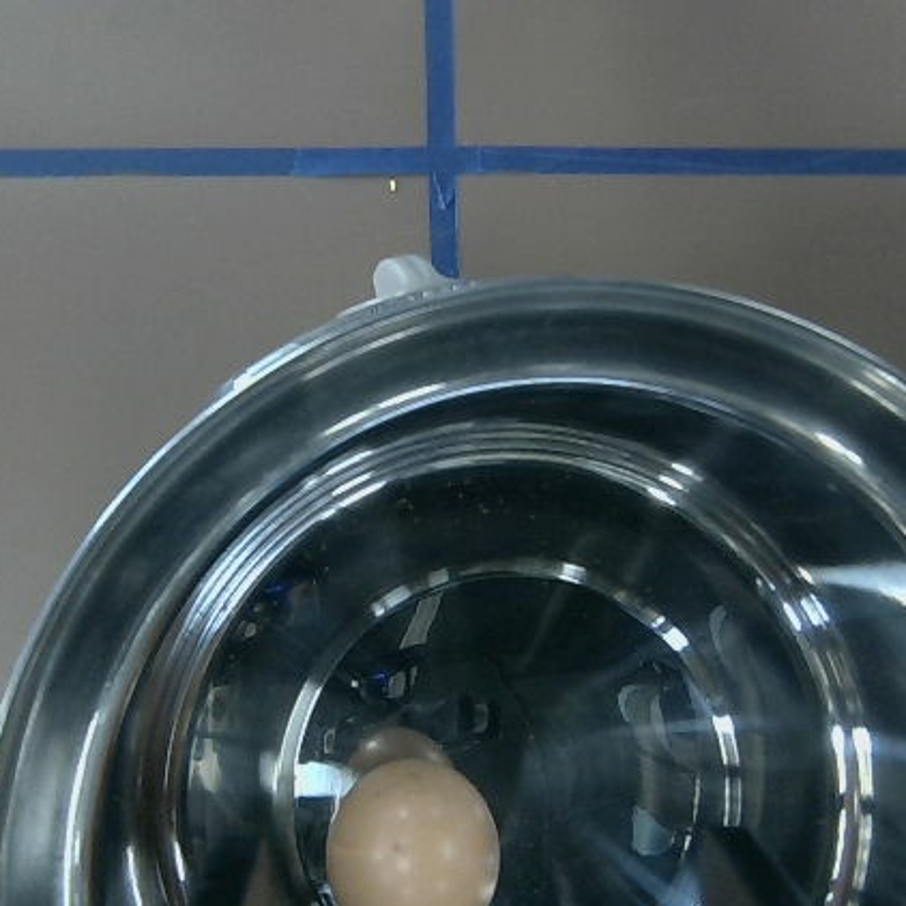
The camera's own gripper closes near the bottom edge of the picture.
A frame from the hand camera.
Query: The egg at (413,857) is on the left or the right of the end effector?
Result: Left
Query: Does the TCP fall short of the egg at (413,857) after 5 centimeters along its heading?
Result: Yep
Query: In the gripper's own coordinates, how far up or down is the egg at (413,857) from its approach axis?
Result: Down: 2.9 centimeters
